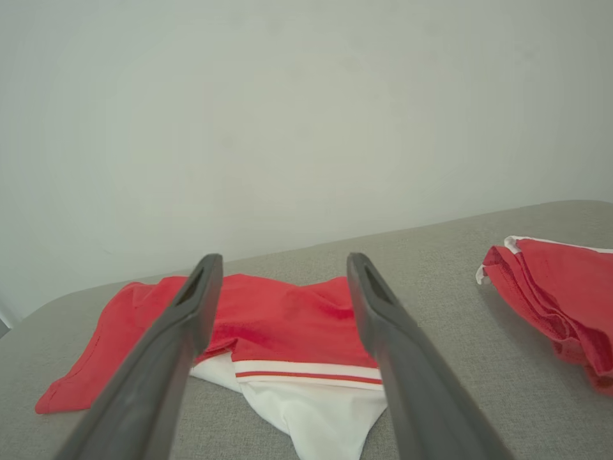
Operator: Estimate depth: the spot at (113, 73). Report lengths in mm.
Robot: 573 millimeters
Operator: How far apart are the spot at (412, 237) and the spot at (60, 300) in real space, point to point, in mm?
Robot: 654 millimeters
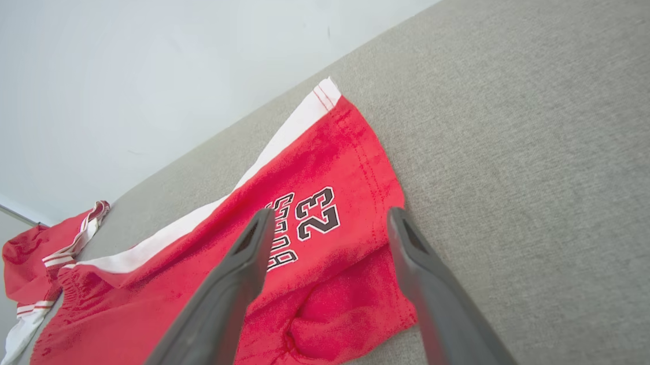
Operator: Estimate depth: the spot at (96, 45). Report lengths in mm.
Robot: 544 millimeters
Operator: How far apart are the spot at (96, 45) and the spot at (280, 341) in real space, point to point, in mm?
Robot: 665 millimeters
